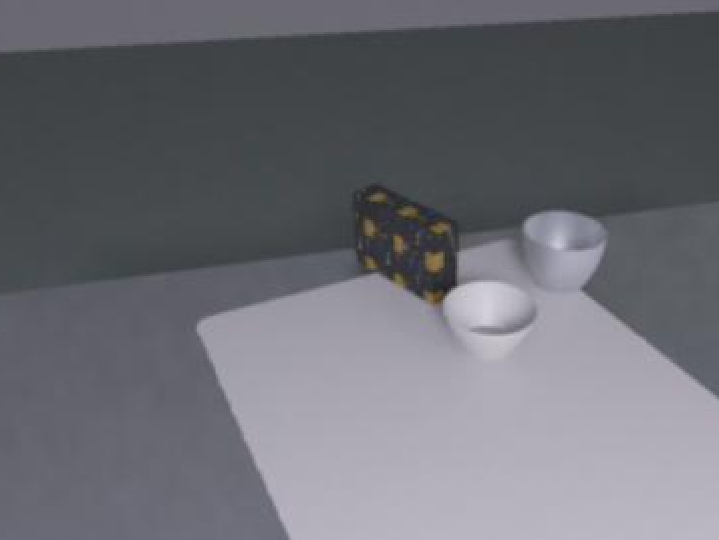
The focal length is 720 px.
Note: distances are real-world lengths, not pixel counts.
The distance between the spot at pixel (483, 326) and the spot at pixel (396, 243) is 143 mm.
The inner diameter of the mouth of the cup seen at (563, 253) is 92 mm.
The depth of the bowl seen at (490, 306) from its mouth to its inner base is 45 mm.
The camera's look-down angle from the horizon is 32 degrees.
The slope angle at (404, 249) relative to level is 90 degrees.
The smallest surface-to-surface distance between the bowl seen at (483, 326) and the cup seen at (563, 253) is 66 mm.
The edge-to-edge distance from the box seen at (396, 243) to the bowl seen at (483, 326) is 42 mm.
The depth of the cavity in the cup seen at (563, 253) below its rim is 66 mm.
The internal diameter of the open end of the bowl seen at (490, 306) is 97 mm.
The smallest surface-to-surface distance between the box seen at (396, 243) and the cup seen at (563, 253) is 82 mm.
